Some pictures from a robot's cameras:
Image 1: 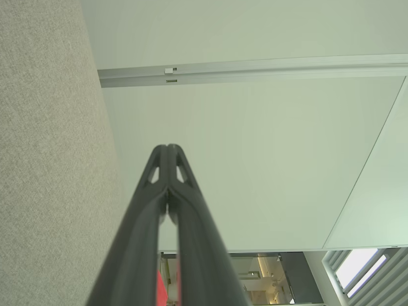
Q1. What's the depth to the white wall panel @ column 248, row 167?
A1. 100.4cm

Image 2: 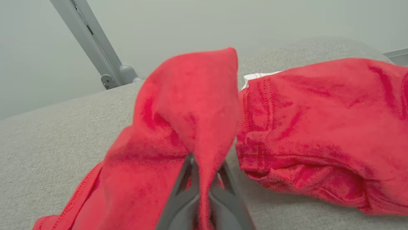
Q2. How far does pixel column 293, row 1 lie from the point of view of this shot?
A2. 62.7cm

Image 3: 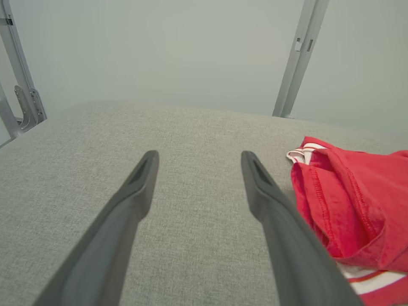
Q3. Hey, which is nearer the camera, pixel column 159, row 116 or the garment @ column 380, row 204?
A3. The garment @ column 380, row 204

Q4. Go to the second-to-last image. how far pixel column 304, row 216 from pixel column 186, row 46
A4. 57.5cm

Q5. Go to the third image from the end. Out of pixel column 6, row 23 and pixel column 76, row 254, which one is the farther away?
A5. Pixel column 76, row 254

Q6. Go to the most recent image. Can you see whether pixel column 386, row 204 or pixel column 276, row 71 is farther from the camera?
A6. Pixel column 276, row 71

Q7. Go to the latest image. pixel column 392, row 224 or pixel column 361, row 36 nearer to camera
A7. Pixel column 392, row 224

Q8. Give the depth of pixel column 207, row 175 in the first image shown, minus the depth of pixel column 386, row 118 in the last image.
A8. 26.1cm

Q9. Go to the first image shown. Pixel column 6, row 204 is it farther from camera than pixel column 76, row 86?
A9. No

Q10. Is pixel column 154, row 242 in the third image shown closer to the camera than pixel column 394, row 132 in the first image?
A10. Yes

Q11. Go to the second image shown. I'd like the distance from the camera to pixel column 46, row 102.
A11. 75.2cm

